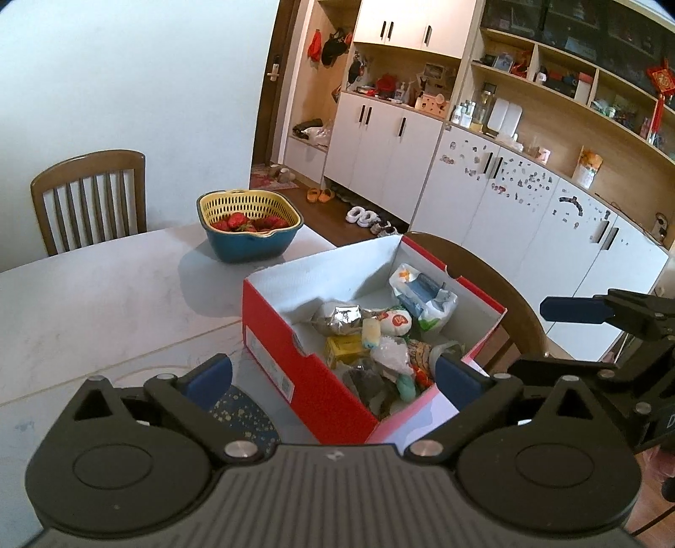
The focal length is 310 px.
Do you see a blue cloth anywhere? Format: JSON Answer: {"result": false}
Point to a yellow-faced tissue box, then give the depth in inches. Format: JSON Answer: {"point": null, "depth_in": null}
